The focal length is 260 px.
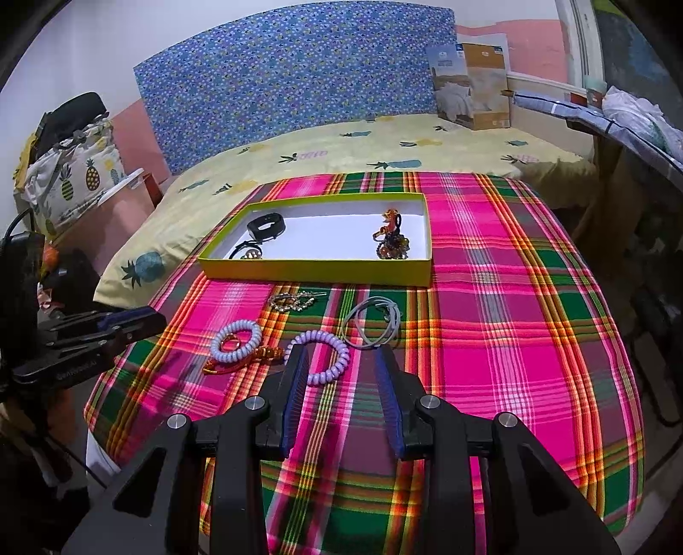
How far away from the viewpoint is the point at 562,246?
257 millimetres

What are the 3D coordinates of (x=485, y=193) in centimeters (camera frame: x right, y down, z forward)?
(24.5, -15.8, 37.6)

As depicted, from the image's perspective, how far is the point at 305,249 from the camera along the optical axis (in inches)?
12.94

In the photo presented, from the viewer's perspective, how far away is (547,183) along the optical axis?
640 mm

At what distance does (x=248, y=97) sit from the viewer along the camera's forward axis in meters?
1.120

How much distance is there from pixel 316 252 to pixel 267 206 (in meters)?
0.147

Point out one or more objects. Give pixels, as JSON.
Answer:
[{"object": "lilac coil bracelet", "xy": [318, 357]}]

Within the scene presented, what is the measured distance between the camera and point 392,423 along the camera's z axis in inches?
3.05

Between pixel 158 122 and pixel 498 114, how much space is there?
1963mm

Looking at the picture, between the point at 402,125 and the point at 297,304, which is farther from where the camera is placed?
the point at 402,125

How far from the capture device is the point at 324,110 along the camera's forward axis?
1.269 metres

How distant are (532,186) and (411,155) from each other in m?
0.432

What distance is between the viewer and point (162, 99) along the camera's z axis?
955 millimetres

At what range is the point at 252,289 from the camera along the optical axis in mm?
290

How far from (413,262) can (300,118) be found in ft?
4.711

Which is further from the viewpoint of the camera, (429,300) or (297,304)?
(297,304)

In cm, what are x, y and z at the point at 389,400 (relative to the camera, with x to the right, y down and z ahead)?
(1.8, 4.1, 8.8)

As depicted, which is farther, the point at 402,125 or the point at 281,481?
the point at 402,125
